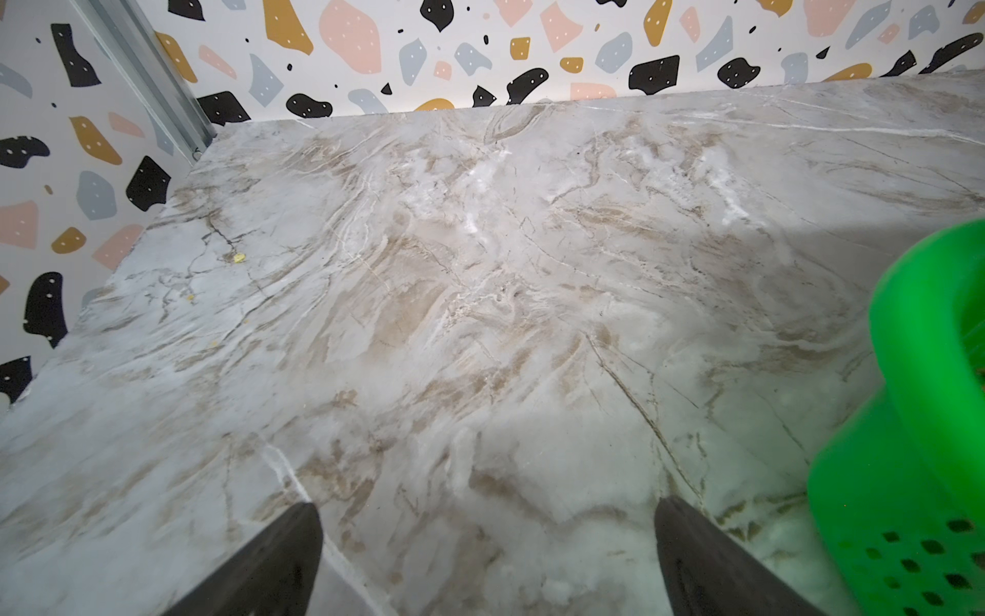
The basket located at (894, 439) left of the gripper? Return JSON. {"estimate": false}
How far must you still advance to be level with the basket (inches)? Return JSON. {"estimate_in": 0.4}
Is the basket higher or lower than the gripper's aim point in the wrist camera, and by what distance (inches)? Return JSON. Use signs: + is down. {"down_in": -0.6}
